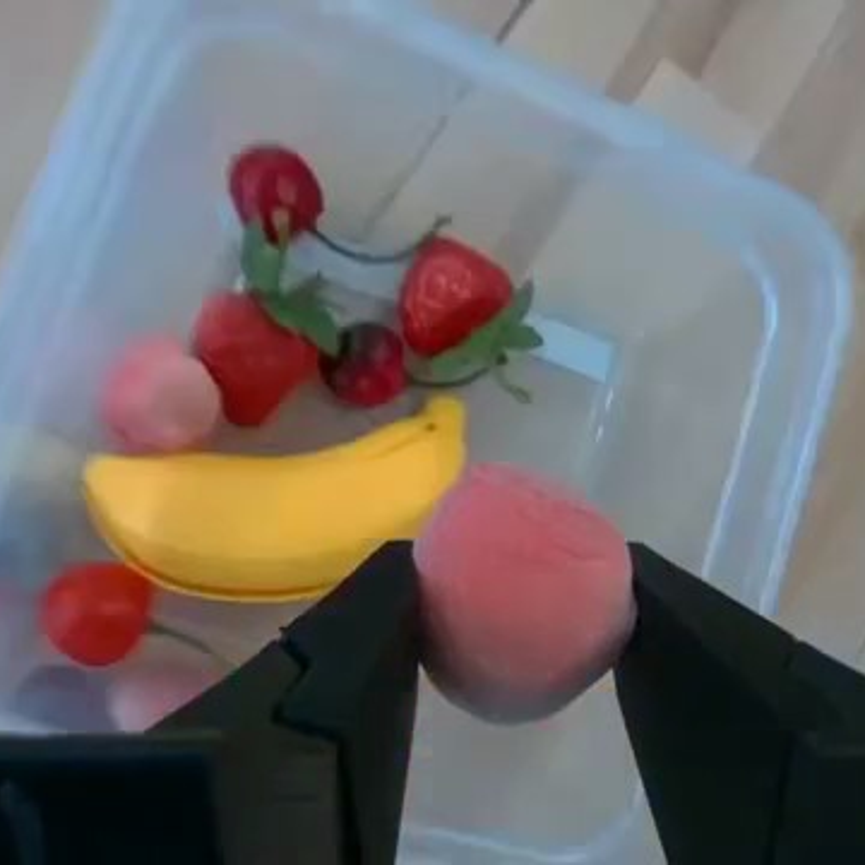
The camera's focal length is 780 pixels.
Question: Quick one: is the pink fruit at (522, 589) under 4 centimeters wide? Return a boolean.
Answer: True

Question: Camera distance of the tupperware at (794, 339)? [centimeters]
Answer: 24.0 centimeters

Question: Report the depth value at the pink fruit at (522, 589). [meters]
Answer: 0.089 meters

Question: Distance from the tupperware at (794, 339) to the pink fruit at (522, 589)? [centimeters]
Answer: 18.7 centimeters

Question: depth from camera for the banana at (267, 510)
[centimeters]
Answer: 16.3 centimeters

